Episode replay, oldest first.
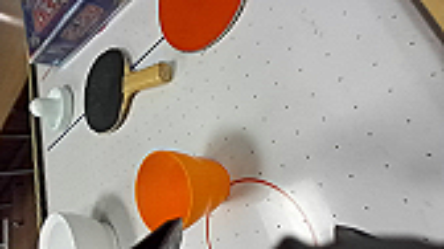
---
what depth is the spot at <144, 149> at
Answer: About 14.2 inches
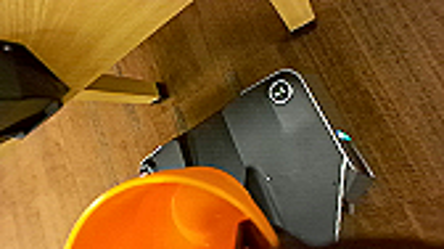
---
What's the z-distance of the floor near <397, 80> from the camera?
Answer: About 26.6 inches
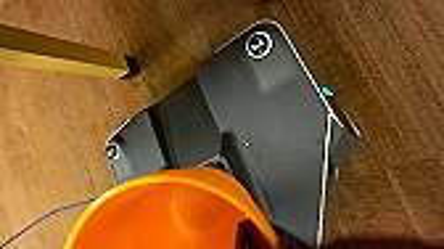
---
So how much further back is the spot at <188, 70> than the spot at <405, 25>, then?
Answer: About 11.9 inches
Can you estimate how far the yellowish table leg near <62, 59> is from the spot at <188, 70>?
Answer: About 16.1 inches
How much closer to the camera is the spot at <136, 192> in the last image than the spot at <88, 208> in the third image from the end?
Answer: 12.4 inches
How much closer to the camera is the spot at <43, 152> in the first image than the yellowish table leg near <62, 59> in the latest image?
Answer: 4.2 inches
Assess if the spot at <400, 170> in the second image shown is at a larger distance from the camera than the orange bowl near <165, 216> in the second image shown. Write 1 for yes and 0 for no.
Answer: 1
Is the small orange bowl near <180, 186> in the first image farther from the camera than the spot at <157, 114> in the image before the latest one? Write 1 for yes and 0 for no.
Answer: 0
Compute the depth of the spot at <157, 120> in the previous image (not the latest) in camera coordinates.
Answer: About 46.1 inches
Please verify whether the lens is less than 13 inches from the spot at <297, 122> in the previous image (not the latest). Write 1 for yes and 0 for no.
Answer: 0
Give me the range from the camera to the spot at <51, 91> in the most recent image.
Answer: About 53.6 inches
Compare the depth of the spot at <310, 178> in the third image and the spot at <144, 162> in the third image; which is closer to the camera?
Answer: The spot at <310, 178> in the third image
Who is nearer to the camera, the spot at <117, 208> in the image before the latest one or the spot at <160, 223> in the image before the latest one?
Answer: The spot at <117, 208> in the image before the latest one
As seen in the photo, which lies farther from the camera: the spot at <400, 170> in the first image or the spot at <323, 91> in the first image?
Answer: The spot at <323, 91> in the first image
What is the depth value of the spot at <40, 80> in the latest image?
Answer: About 55.2 inches
